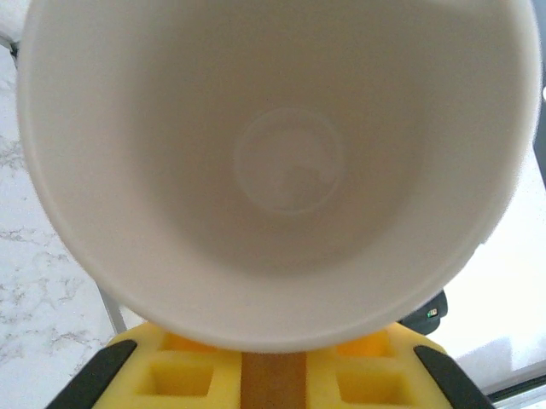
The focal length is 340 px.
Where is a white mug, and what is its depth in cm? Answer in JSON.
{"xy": [271, 174], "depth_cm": 13.2}
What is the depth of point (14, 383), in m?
0.39
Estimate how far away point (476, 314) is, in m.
0.72
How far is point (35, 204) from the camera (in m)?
0.53
